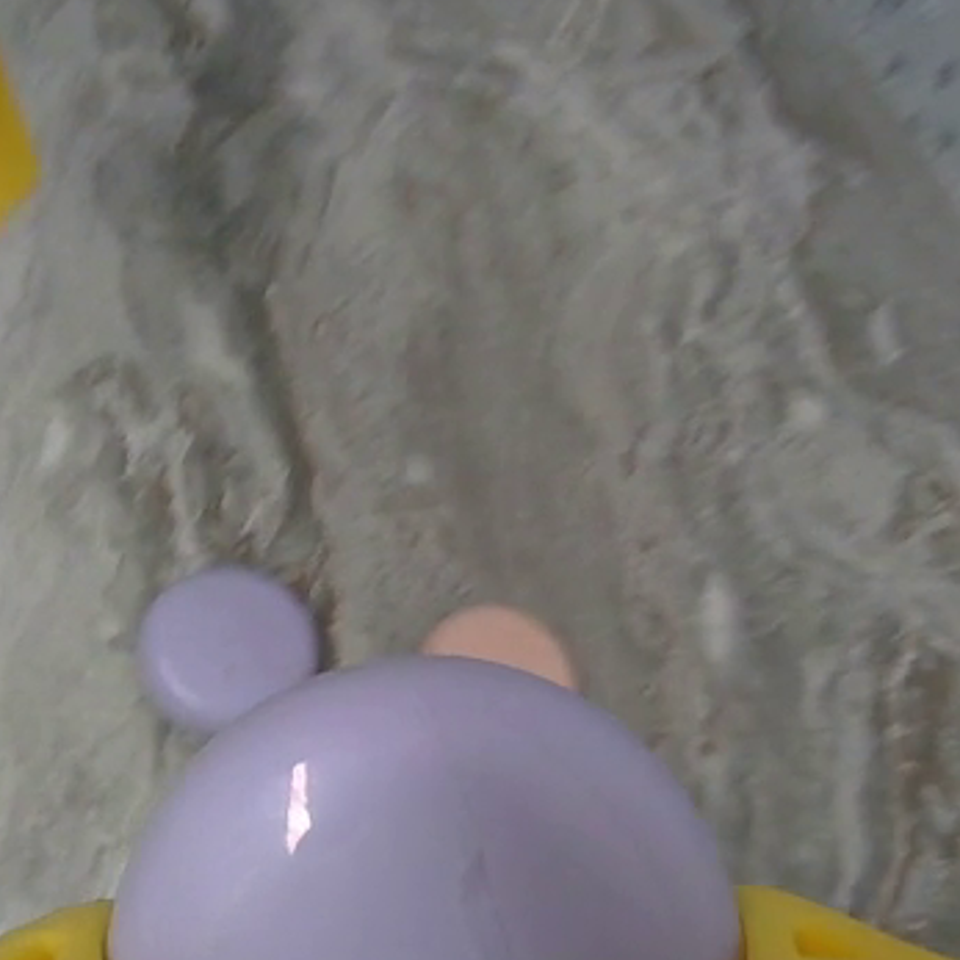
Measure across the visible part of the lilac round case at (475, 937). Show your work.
Physical span ≈ 4.7 cm
Opposite edges: (112, 937), (740, 937)
Span in pixels = 740 − 112 = 628 px
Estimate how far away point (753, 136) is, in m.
0.51
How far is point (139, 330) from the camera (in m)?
0.36
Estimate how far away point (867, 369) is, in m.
0.45
